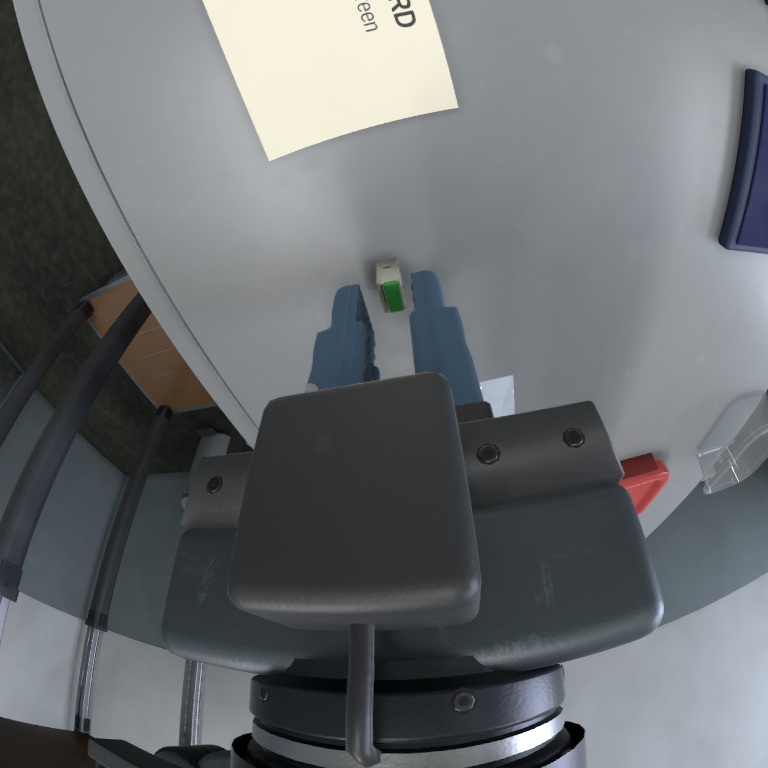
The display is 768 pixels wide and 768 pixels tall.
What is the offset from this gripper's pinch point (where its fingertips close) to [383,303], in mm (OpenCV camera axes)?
(-3, -2, 4)

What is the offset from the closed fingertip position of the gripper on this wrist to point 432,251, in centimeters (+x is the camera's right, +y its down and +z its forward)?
(1.9, -2.8, 0.9)

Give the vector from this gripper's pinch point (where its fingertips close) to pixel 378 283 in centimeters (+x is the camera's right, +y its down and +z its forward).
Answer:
(-0.6, -0.9, -0.3)

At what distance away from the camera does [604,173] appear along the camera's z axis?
12.9 cm

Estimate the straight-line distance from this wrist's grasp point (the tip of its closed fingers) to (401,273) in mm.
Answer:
27

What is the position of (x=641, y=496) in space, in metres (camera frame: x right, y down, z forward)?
(0.288, 0.126, 0.329)

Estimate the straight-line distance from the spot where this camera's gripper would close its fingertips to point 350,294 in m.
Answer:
0.02

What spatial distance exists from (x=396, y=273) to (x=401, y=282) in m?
0.02

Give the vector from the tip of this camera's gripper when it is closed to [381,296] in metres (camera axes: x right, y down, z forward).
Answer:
(-0.004, -0.004, 0.002)

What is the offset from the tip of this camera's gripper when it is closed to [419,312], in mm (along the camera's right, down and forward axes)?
(9, 9, -32)

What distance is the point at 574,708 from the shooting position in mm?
763

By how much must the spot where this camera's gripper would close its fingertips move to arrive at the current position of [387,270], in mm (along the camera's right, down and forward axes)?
(-2, -17, 4)

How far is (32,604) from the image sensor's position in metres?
0.99

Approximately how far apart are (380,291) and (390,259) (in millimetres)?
22

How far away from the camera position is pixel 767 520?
89.5 cm

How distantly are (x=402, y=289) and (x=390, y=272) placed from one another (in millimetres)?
15

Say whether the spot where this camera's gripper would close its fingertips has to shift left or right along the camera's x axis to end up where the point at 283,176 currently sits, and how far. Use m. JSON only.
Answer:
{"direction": "left", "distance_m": 0.046}

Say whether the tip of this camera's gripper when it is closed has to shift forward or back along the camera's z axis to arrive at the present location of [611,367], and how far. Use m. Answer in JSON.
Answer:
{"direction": "forward", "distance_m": 0.064}

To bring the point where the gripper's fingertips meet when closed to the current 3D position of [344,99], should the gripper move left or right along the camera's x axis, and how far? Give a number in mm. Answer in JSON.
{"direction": "left", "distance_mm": 19}

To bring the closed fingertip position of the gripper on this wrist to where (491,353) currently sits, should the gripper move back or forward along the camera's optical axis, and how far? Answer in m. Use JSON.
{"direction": "forward", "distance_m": 0.055}
